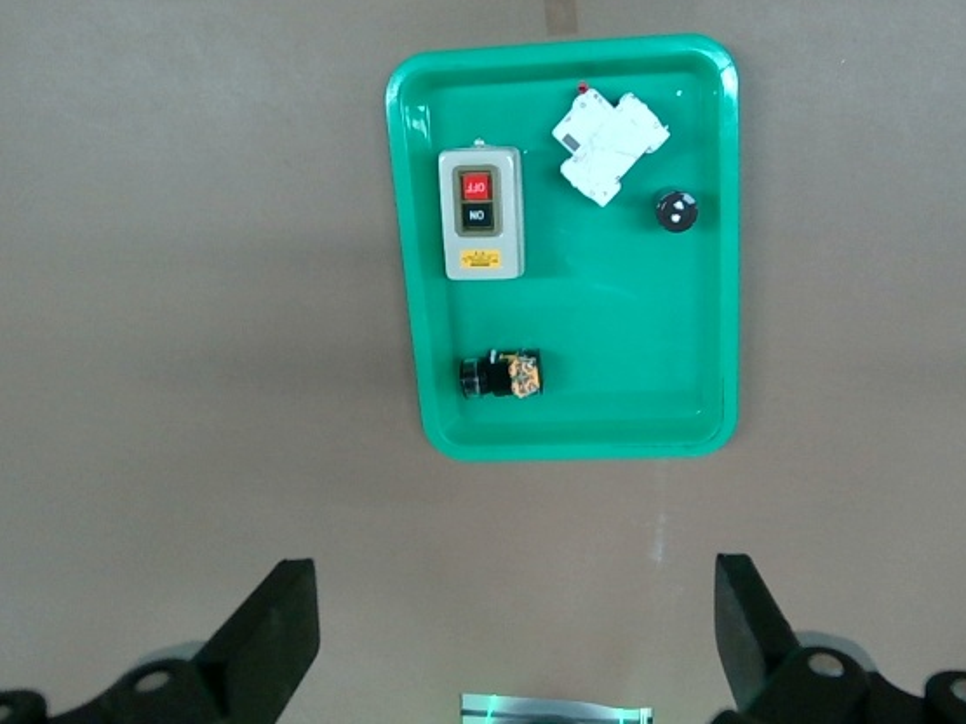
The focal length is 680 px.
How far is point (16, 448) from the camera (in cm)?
64.2
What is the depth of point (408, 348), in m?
0.59
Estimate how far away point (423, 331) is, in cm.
55.0
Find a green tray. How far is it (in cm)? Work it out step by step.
Pixel: (623, 301)
Edge pixels: (558, 44), (584, 456)
Size in pixels = √((584 - 558)² + (456 - 44)²) = 413 px
Actual size ≈ 32.9 cm
Depth = focal length × actual size / size in pixels = 680 × 32.9 / 413 = 54.2 cm
